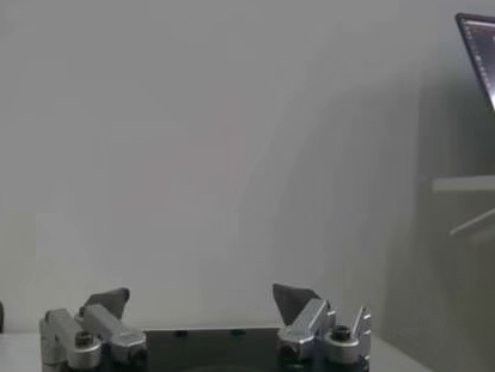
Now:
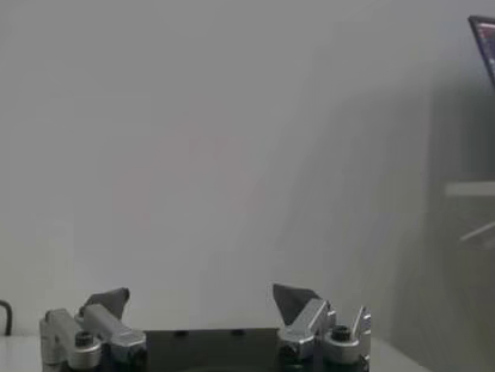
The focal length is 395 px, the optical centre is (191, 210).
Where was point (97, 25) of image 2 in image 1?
[87, 21]
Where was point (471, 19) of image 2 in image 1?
[458, 17]
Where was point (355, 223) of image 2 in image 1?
[345, 218]
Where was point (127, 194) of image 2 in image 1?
[118, 190]
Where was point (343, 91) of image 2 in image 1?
[333, 88]
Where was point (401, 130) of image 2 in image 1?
[390, 127]
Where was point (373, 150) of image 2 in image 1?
[363, 146]
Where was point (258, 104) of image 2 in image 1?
[249, 101]
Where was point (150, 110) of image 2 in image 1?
[141, 107]
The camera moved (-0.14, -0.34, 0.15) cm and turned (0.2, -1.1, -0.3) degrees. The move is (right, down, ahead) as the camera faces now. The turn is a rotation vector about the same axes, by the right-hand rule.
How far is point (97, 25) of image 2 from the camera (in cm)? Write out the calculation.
Match in image 1: (87, 21)
Lens distortion: small
Without the rotation = (87, 21) rotated by (-0.2, 1.1, 0.3) degrees = (96, 23)
Parallax in y = 23 - 25 = -2 px, too small to triangulate
Estimated depth: about 53.5 cm
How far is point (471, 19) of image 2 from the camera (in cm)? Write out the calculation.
Match in image 1: (458, 17)
Lens distortion: small
Without the rotation = (458, 17) rotated by (-0.2, 1.1, 0.3) degrees = (470, 18)
Parallax in x = 470 - 471 = -1 px, too small to triangulate
Estimated depth: about 56.0 cm
